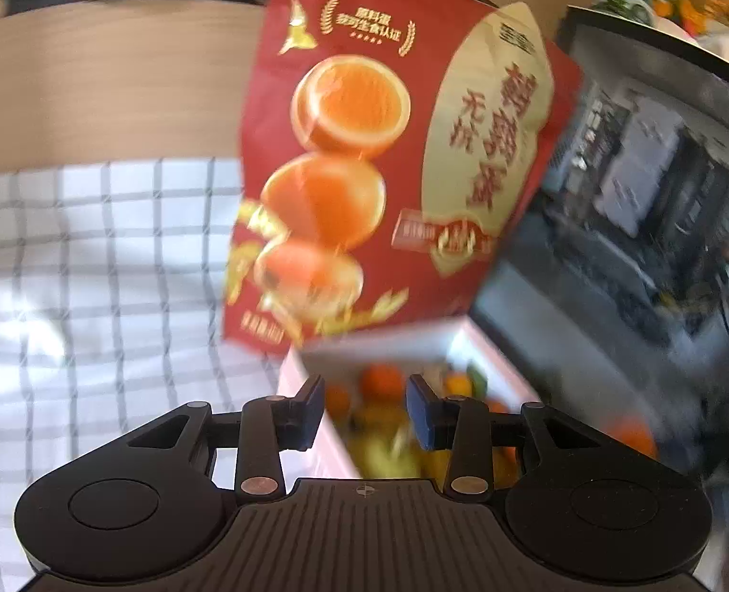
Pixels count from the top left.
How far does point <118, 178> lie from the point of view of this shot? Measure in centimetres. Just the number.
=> 23
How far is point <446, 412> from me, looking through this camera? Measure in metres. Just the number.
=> 0.10
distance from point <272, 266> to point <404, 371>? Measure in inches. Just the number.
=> 7
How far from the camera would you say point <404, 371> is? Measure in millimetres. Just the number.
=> 352
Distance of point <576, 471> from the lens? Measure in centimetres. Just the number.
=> 6
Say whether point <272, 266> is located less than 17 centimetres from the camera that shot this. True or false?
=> False.
